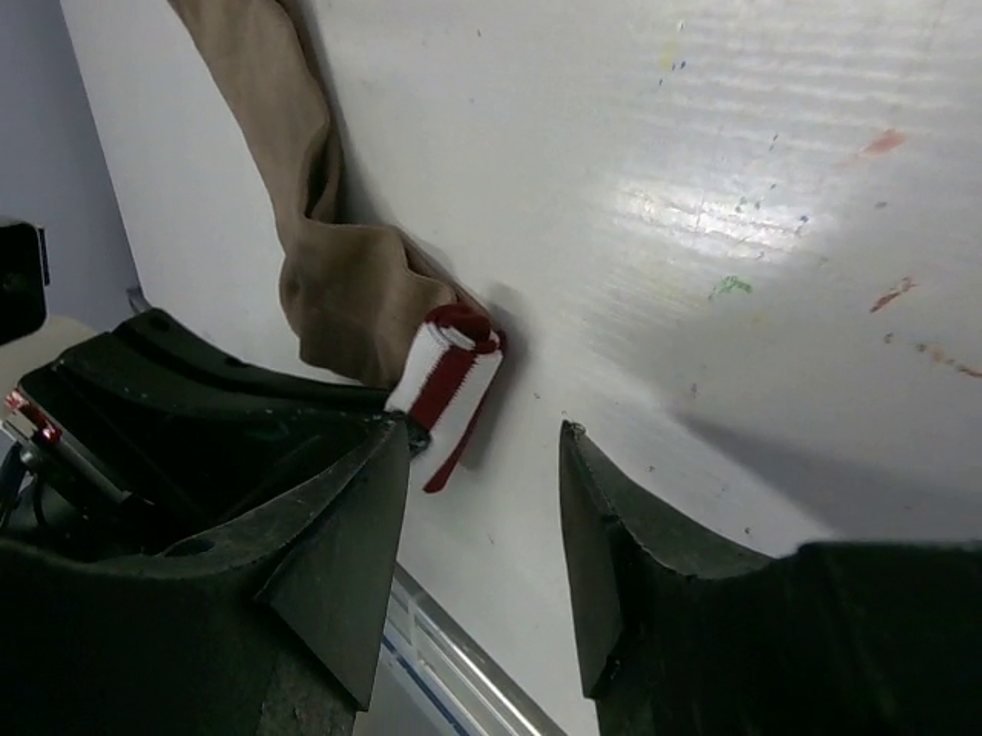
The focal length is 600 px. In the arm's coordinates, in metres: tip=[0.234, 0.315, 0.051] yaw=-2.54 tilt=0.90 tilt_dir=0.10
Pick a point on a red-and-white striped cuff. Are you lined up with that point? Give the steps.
Red-and-white striped cuff: at (458, 348)
Going straight down, the gripper lands at: (596, 382)
Gap right in the image ≈ -0.039 m
Gap up in the image ≈ 0.003 m
Image right, in the arm's axes = (cos(yaw), sin(yaw)) = (cos(-2.54), sin(-2.54)) = (-0.824, -0.566)
Image up, in the arm's axes = (-sin(yaw), cos(yaw)) = (0.566, -0.824)
Move = gap right × image right + gap up × image up = -0.039 × (-0.824, -0.566) + 0.003 × (0.566, -0.824) = (0.034, 0.020) m
New position = tip + move = (0.234, 0.315) + (0.034, 0.020) = (0.268, 0.335) m
Length of the move = √(0.034² + 0.020²) = 0.039 m
Lined up (within 0.02 m)? 0.039 ≥ 0.02, so no
